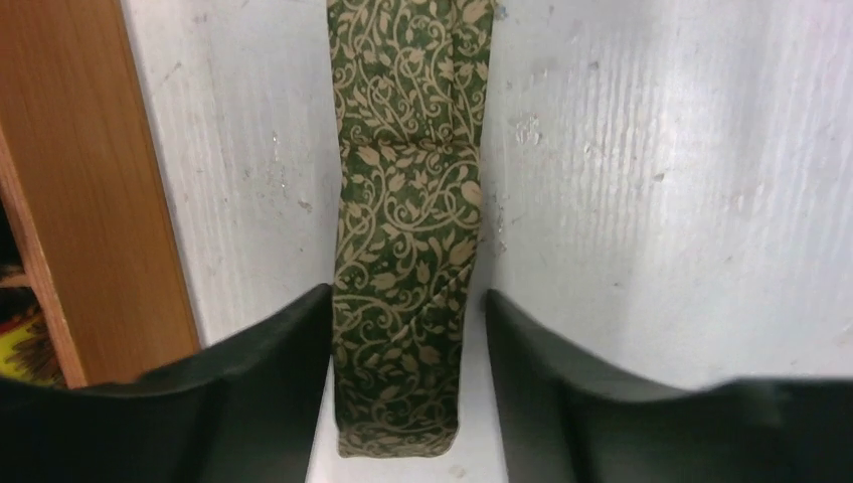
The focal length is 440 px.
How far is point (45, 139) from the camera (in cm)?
11.2
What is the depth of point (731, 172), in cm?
13.1
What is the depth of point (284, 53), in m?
0.136
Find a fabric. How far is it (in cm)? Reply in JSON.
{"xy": [409, 44], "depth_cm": 12.3}
